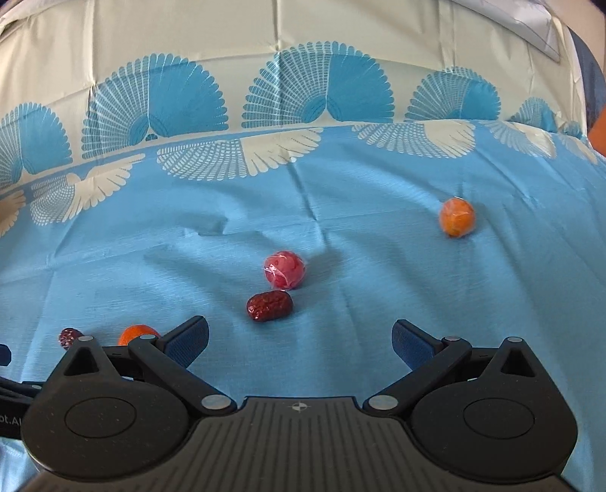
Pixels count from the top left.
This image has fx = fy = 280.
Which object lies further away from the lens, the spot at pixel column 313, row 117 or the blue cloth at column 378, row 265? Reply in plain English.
That would be the spot at pixel column 313, row 117.

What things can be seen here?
A black gripper, a blue and cream patterned cloth, a pink-red wrapped ball, orange round items, and wrinkled dark red items that look like dried dates.

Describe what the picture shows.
A black two-fingered gripper faces a blue and cream cloth with fan-shaped patterns, on which a few small round and oval items are scattered.

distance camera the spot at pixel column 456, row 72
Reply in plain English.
The camera is 16.7 inches from the spot at pixel column 456, row 72.

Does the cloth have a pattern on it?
Yes, it has a pattern of fan-like shapes.

